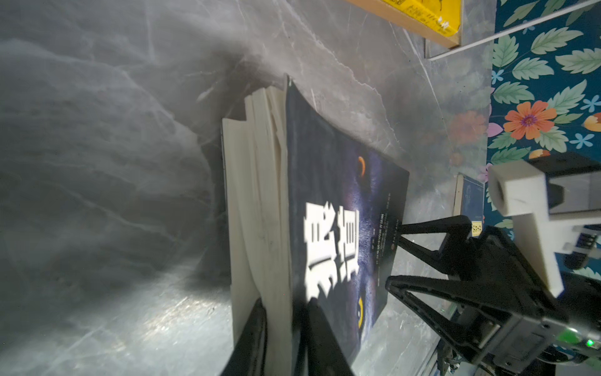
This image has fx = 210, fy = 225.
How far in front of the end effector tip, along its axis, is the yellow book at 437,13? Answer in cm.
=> 15.5
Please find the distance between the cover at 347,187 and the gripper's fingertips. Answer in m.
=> 0.087
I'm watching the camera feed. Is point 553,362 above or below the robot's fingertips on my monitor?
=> below
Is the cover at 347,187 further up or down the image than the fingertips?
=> up
